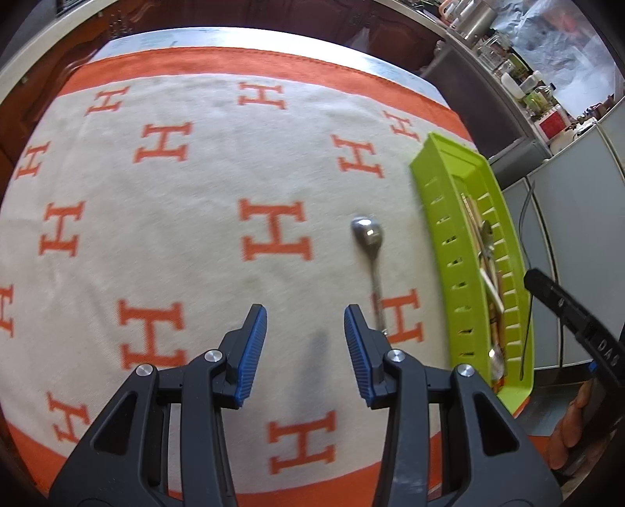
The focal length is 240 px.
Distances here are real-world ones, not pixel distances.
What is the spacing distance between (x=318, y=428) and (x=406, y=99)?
1.360 feet

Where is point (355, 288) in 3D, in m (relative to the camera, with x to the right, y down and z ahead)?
(0.035, 0.031, 0.168)

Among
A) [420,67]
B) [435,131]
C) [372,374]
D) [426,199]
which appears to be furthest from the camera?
[420,67]

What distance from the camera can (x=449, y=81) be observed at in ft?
2.190

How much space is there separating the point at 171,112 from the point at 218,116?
0.154 feet

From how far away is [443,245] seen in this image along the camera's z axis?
0.193 metres

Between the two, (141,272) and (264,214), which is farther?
(264,214)

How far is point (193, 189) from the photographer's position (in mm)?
155

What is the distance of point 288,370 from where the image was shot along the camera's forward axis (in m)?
0.136

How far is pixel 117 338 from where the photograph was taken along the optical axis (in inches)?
4.22

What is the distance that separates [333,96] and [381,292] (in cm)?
21.9

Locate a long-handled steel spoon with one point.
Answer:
[369, 241]

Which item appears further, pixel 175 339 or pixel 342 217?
pixel 342 217

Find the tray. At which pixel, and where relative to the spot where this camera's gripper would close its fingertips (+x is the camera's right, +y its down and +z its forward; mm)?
(441,183), offset (124, -91, 60)

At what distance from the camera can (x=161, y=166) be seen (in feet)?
0.499

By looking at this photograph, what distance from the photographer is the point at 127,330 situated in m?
0.112

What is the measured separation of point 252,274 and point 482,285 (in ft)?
0.562

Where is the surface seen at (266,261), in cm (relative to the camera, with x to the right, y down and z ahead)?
(-2.6, 1.0, 15.5)

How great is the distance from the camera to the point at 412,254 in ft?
0.639
